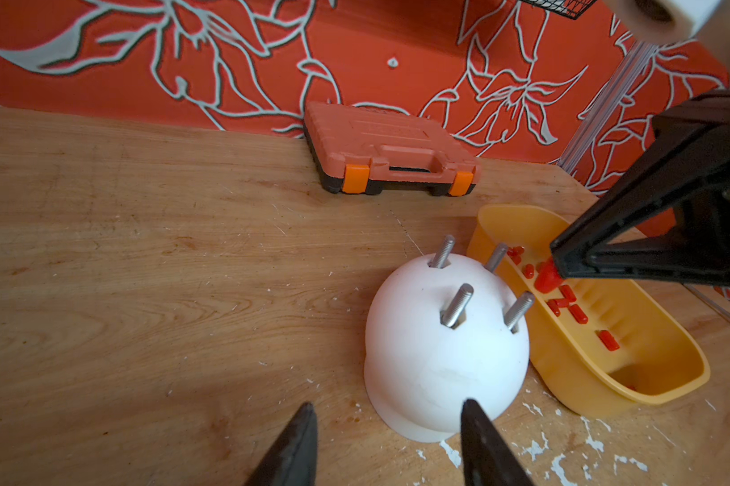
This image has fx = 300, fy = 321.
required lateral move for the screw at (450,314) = right
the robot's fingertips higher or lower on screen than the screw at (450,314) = lower
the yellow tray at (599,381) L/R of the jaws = right
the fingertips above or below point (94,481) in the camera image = above
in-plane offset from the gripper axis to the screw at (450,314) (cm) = 3.6 to the right / 2.0 down
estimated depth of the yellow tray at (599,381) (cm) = 24.2
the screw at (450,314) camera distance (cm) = 16.8
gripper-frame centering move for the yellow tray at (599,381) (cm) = 17.2 to the right / 11.3 down
